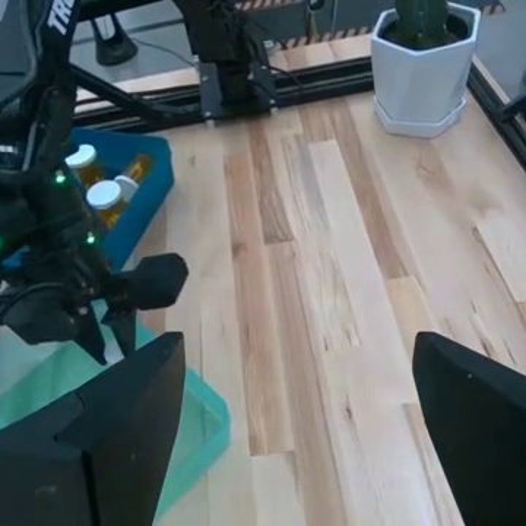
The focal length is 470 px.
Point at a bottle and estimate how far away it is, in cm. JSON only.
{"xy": [104, 195], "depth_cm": 62.9}
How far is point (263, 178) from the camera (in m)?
0.708
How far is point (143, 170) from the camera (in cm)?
70.7
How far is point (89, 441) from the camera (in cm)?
6.3
